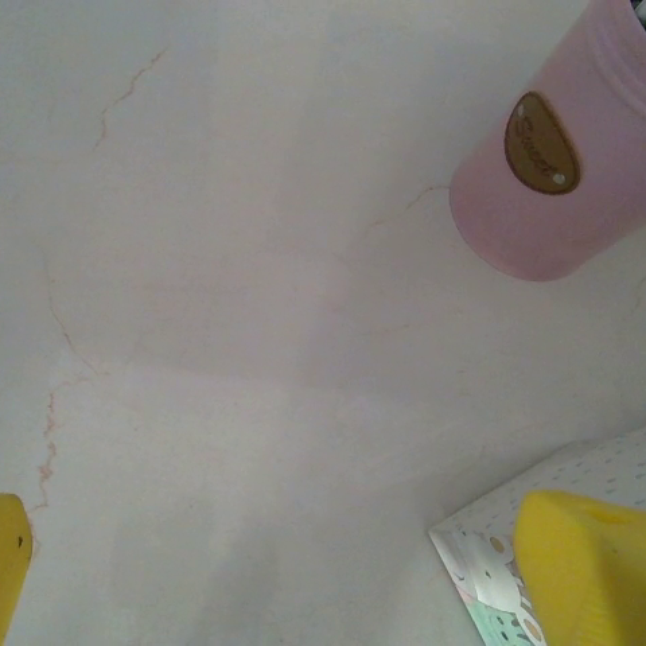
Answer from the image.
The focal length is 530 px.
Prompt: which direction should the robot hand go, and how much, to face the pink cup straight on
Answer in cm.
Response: Right 15.3 centimetres / up 3.6 centimetres

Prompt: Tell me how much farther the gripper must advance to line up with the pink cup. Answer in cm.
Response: 19.1 centimetres

